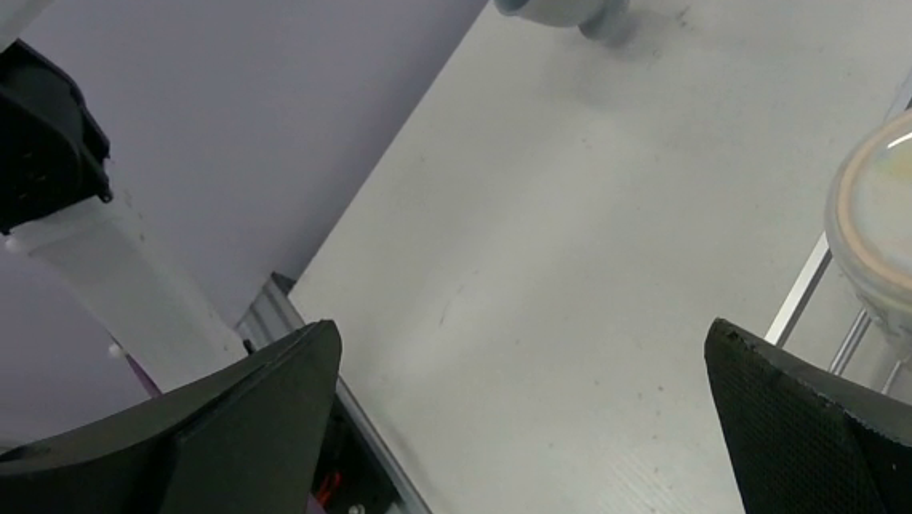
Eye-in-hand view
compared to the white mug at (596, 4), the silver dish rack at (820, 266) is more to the right in this shot.
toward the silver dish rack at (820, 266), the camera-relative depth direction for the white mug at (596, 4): closer
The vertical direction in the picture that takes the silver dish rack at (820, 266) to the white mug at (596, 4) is up.
